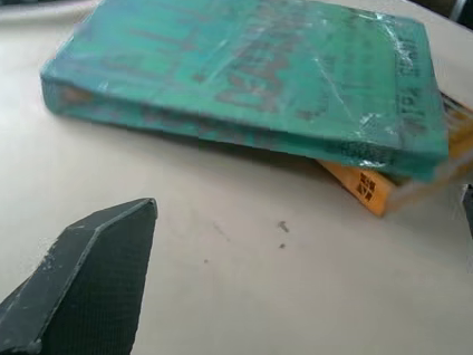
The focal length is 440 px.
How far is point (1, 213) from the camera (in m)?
0.197
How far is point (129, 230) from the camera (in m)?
0.085
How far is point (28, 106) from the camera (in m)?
0.259
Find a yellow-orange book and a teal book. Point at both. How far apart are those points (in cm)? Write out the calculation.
Yellow-orange book: pixel (383, 192), depth ≈ 24.8 cm
Teal book: pixel (184, 55), depth ≈ 28.0 cm
Difference in the image plane ≈ 14.6 cm
Depth difference = 28.0 - 24.8 = 3.2 cm
Straight-line distance = √(difference in the image plane² + depth difference²) = √(14.6² + 3.2²) = 14.9 cm
